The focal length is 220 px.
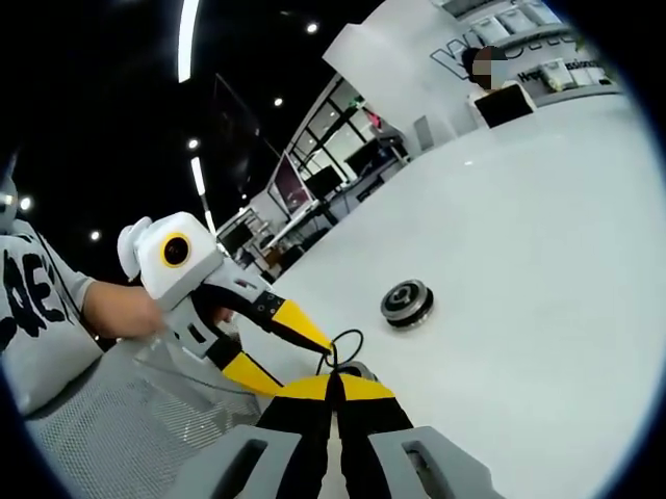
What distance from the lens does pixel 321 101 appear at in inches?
108.27

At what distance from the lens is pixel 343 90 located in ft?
8.713

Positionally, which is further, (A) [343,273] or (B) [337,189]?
(B) [337,189]

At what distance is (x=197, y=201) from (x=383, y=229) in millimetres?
4012

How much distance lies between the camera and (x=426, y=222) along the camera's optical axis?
30.6cm

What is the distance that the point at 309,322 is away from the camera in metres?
0.149

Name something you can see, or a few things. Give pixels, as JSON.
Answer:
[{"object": "ring", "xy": [352, 337]}]

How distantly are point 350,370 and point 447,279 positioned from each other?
0.115 m

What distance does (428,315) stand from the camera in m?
0.159

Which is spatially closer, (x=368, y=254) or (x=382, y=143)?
(x=368, y=254)

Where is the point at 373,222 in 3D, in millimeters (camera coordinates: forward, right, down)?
(497, 88, -97)

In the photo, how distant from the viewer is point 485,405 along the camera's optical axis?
74mm

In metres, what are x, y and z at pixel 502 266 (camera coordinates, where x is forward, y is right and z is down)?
(0.139, 0.133, 0.001)

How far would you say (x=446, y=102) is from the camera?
5.131ft

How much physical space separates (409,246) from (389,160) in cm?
224.7

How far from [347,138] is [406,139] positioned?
1563 millimetres

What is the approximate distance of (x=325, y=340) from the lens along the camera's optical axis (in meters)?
0.145

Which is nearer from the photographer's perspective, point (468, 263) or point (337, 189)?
point (468, 263)
